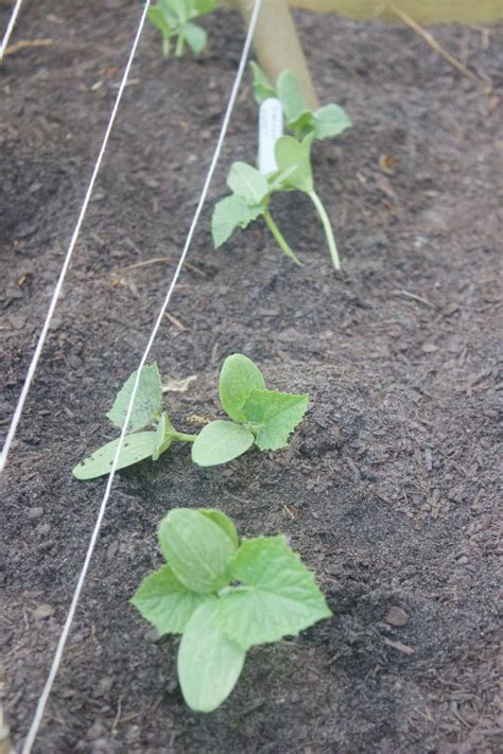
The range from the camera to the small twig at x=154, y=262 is 100.7cm.
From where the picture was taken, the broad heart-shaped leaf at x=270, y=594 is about 70.5cm away.
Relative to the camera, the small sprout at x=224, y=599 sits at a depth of 71.7cm.
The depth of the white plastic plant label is 103.1cm.
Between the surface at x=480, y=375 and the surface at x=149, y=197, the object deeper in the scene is the surface at x=149, y=197.
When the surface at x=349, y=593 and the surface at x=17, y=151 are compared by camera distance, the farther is the surface at x=17, y=151.
